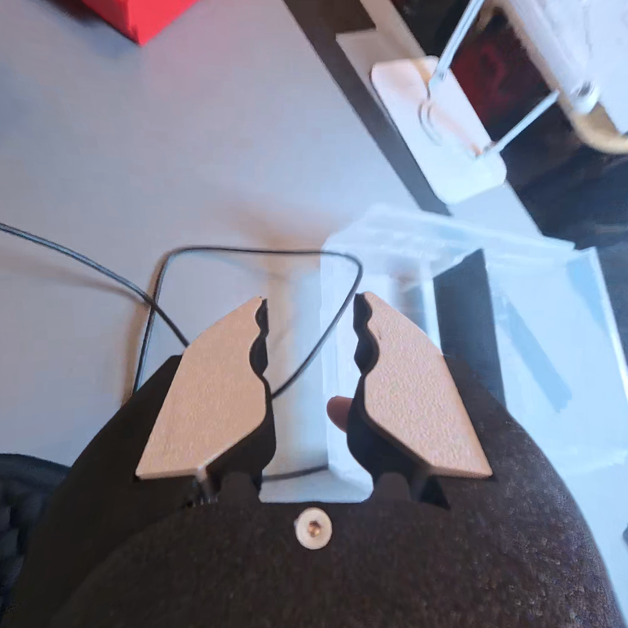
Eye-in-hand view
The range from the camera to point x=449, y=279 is 33.3 cm.
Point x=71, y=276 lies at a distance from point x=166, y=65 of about 24.5 cm.
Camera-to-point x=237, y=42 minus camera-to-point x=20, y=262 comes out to 12.5 cm.
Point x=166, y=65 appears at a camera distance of 31.7 cm.
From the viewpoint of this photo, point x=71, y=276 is 24.1 cm away.
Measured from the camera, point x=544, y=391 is 39.6 cm away.
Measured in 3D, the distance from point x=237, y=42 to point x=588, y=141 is 39.5 cm.
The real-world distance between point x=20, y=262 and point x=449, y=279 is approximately 39.0 cm.
